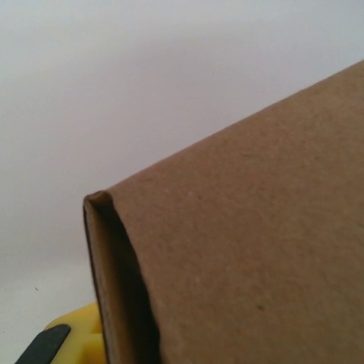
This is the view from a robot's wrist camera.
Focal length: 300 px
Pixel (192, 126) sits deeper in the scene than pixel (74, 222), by 5.5 cm.
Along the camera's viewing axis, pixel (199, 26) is 32.0 cm out.
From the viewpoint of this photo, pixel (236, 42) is 32.3 cm away.
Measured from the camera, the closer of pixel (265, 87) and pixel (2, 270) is pixel (2, 270).
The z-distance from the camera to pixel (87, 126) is 24.6 cm.
